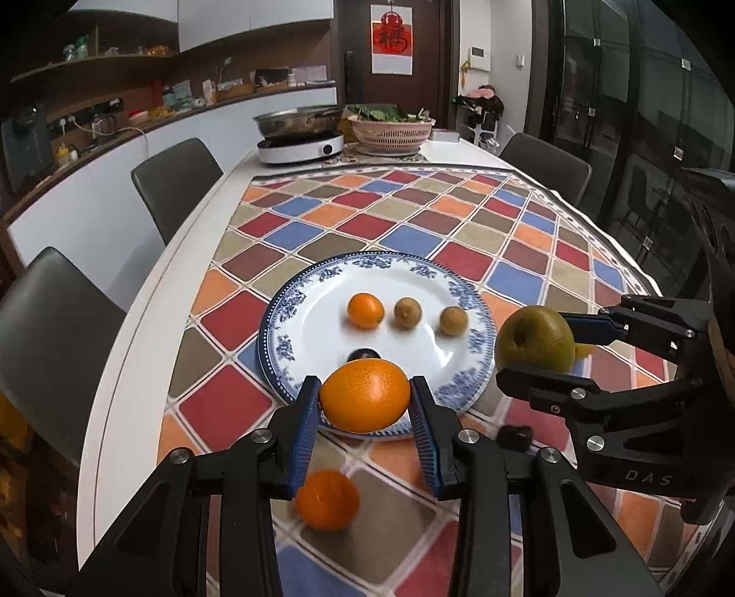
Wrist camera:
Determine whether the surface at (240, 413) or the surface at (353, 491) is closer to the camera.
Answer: the surface at (353, 491)
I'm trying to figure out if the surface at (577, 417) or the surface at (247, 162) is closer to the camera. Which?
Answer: the surface at (577, 417)
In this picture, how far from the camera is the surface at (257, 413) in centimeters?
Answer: 20.7 cm
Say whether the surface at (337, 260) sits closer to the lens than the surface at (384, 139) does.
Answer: yes
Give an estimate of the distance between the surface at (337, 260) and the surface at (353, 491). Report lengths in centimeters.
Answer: 24.5 cm
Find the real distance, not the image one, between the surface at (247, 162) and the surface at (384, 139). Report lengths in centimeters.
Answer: 44.5 cm
